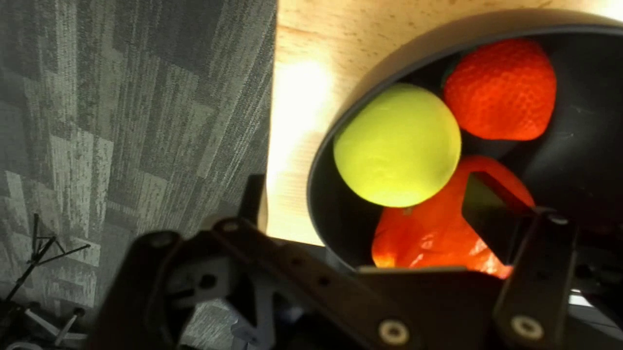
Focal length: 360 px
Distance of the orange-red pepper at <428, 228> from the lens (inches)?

7.0 inches

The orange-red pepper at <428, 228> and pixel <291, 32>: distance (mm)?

121 millimeters

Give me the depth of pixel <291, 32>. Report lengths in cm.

18.1 centimeters

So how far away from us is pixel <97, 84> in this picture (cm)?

127.9 centimeters

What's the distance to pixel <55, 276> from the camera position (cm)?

240.2 centimeters

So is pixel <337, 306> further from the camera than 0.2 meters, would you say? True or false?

false

